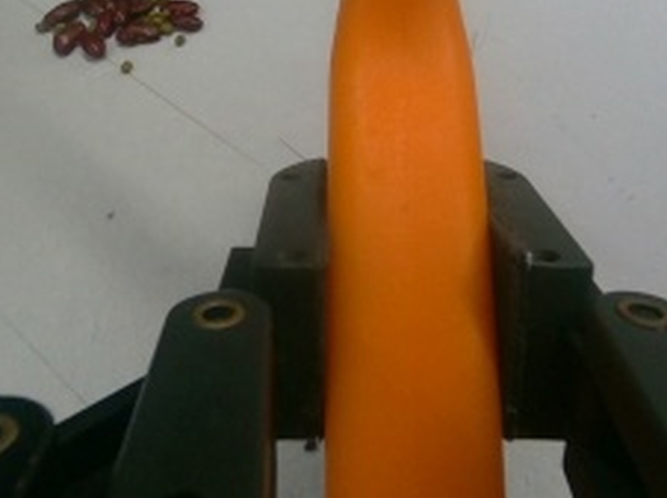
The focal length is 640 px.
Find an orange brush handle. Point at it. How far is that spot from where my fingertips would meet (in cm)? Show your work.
Where the fingertips would meet: at (386, 213), depth ≈ 11.2 cm
Orange brush handle: at (411, 337), depth ≈ 8.0 cm
Forward = object depth − fingertip depth = 8.0 − 11.2 = -3.2 cm
Right of the fingertips ≈ 0.1 cm
Down from the fingertips ≈ 1.4 cm
Straight-line distance = √(forward² + right² + down²) = √((-3.2)² + 0.1² + 1.4²) = 3.5 cm
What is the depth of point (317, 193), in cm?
9.7
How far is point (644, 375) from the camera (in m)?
0.061
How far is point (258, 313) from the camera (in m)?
0.071
